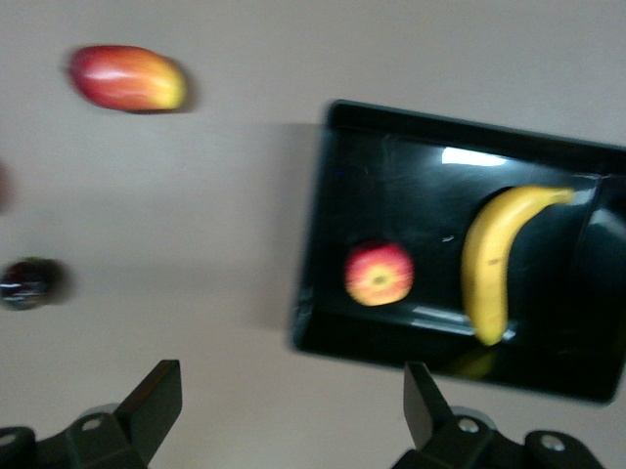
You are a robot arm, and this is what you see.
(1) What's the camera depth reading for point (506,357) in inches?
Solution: About 16.8 in.
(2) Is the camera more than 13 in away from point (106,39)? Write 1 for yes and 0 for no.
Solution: 1
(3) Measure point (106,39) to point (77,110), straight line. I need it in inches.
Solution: About 3.5 in.
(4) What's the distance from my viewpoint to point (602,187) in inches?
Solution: About 16.4 in.
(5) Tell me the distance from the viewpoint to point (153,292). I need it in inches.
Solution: About 18.9 in.
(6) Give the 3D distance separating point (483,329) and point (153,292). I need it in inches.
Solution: About 15.8 in.
